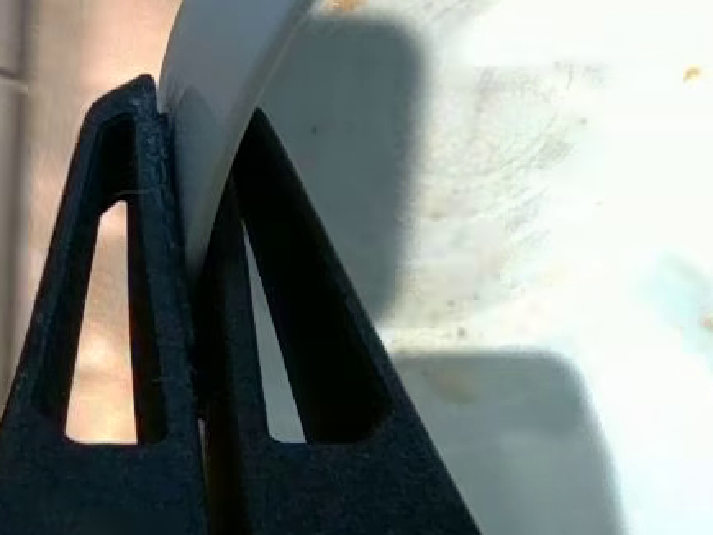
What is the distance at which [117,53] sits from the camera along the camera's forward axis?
65.3 cm

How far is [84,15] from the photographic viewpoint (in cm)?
64.7

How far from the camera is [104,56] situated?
0.652m

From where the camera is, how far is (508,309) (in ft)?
0.725

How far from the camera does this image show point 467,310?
0.218 metres
